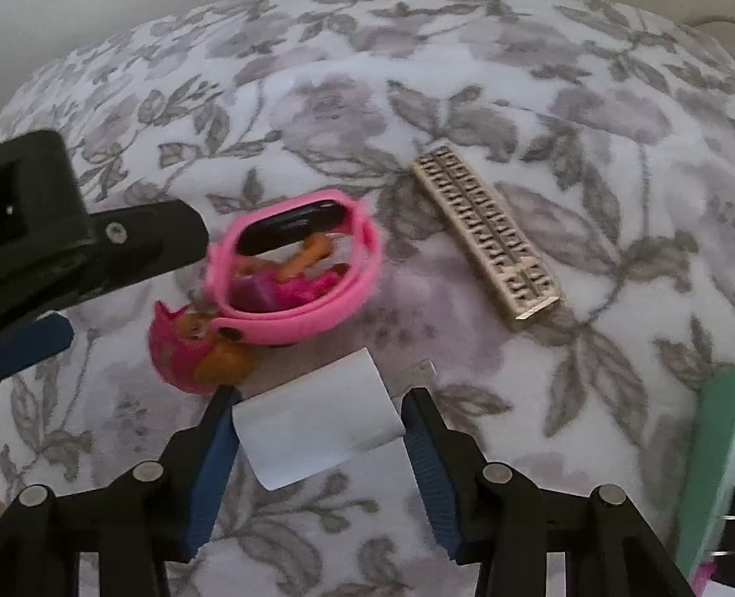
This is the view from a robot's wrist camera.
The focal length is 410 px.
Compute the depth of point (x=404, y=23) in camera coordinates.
Roughly 9 inches
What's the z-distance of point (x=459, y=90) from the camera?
Roughly 8 inches
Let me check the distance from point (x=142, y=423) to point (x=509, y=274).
Roughly 6 inches
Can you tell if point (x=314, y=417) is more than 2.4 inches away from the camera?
Yep
